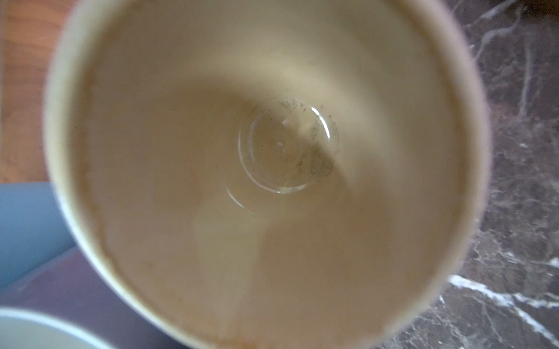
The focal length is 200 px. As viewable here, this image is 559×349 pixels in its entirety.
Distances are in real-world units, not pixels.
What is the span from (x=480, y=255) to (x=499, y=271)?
0.79 inches

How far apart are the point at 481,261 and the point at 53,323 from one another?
225 mm

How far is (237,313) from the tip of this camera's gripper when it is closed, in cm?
3.9

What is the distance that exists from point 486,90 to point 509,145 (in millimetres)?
37

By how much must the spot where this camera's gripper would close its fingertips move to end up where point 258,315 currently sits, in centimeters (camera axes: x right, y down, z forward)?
(-0.5, -1.0, -3.5)

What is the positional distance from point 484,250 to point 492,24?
134mm

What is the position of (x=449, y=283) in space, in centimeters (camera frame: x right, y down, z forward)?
(12.8, 7.6, 14.6)

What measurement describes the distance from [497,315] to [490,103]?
0.152m

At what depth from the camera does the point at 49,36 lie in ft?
0.385

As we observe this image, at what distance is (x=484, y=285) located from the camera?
0.476ft

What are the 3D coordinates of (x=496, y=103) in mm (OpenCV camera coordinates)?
(129, -40, 116)

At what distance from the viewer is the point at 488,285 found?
0.476ft

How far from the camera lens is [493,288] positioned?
0.477 feet

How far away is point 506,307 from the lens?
14.9 cm

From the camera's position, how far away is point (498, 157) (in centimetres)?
12.3

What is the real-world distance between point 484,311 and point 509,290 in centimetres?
2.3

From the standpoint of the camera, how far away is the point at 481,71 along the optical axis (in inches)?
4.43

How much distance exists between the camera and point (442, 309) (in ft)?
0.499

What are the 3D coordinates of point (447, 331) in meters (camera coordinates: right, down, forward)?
(0.136, 0.118, 0.157)

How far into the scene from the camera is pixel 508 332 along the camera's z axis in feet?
0.505
